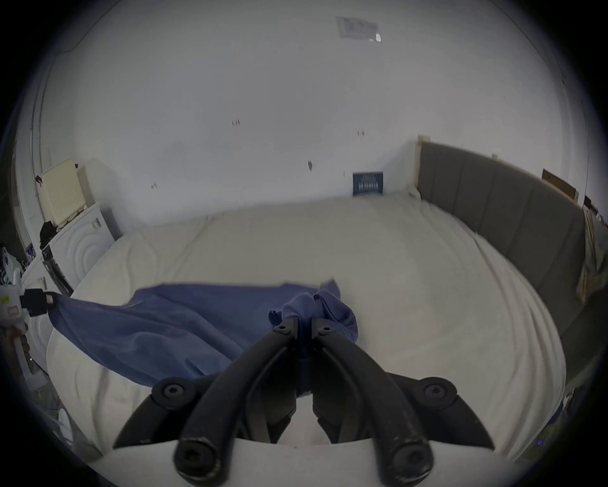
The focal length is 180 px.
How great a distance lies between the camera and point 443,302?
302 millimetres

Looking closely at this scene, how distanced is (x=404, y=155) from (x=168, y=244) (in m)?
1.281

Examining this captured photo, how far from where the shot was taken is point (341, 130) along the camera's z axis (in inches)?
30.14

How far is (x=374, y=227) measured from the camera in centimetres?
59.7

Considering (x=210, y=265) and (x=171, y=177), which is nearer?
(x=210, y=265)

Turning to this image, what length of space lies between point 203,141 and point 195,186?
26.6 centimetres

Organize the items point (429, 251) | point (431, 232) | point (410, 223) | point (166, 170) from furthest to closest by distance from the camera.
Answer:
point (166, 170), point (410, 223), point (431, 232), point (429, 251)

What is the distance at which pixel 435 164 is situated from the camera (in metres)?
0.621

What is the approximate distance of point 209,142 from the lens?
758mm

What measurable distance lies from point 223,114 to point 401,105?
0.916m

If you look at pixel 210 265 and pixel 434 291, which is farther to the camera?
pixel 210 265

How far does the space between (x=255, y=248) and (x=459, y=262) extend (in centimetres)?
61.9

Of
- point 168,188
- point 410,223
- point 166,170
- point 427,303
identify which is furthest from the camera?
point 168,188

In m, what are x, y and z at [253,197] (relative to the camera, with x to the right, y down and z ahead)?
(-0.275, -0.253, 0.943)

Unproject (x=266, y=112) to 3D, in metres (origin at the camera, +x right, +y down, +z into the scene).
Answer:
(-0.182, -0.628, 0.705)

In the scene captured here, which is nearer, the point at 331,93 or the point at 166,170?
the point at 331,93

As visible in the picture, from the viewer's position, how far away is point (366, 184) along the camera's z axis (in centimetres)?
91.7

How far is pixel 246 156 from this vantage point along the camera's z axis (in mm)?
819

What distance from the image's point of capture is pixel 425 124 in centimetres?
71.0

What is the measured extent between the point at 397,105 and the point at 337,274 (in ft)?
3.034

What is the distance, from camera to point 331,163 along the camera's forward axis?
85.8cm

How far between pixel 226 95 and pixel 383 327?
1.088 metres

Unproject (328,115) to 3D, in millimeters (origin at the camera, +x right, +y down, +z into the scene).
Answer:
(117, -617, 724)
